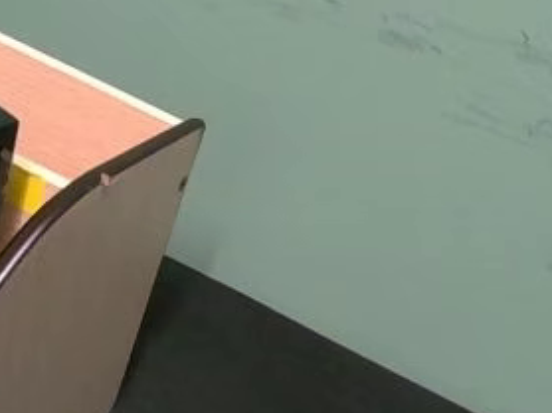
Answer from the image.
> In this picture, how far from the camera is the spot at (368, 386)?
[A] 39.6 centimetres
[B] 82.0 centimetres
A
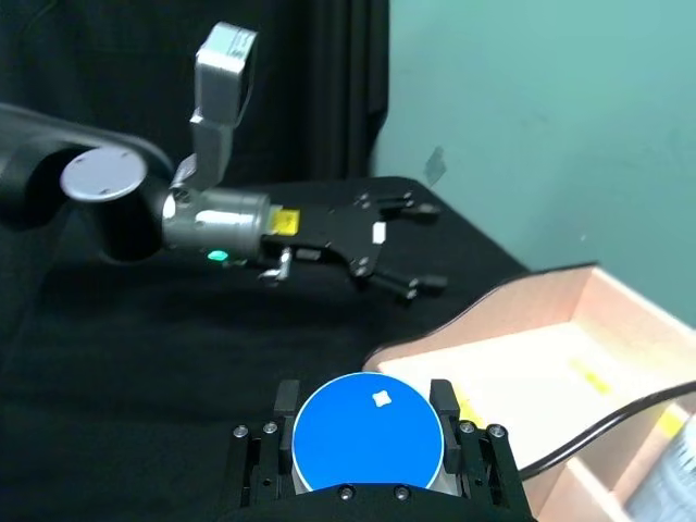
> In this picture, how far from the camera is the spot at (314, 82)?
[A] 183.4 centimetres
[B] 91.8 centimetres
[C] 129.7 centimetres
B
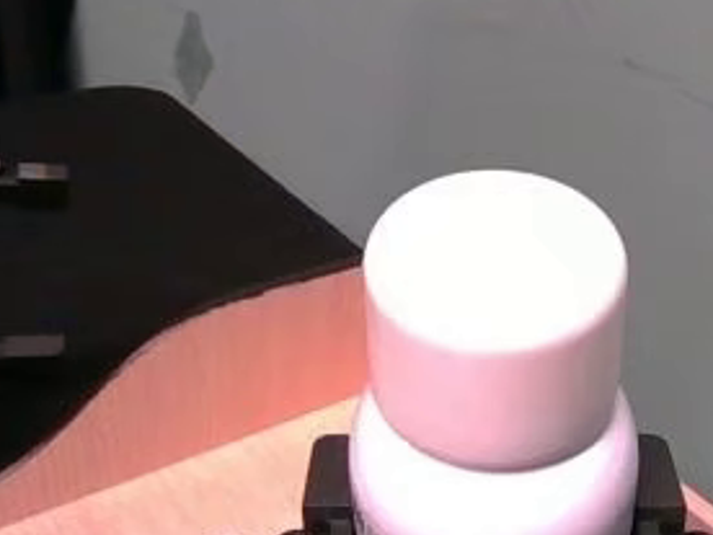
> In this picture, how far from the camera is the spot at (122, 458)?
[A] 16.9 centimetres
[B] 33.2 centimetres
B
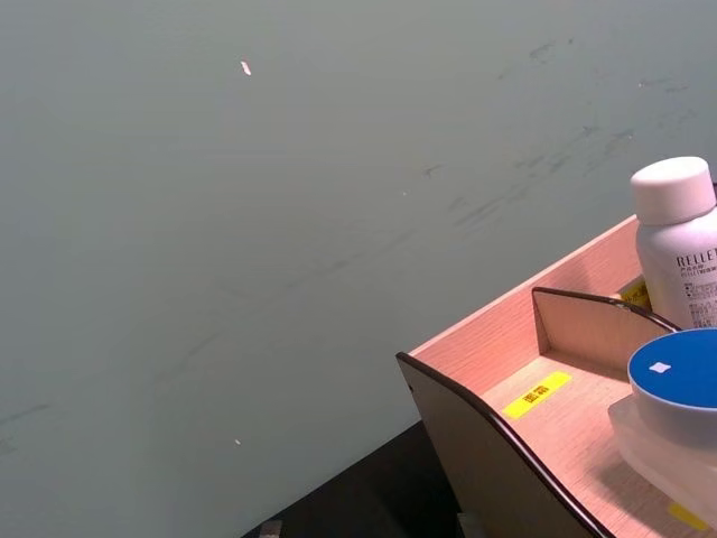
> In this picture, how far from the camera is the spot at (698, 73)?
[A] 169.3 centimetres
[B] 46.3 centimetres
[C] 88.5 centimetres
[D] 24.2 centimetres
B
